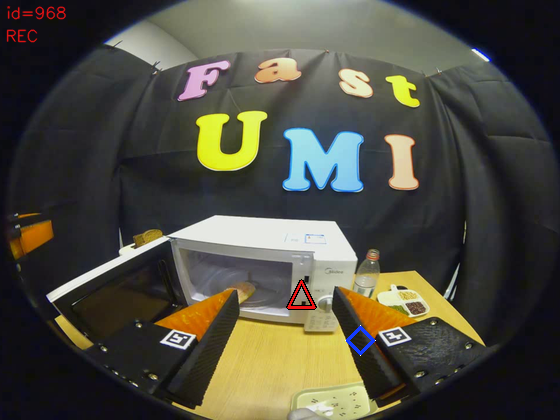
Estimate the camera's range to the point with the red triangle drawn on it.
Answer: ~339 millimeters.
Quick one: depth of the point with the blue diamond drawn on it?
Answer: ~69 millimeters.
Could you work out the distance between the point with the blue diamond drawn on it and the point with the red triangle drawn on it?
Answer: ~293 millimeters.
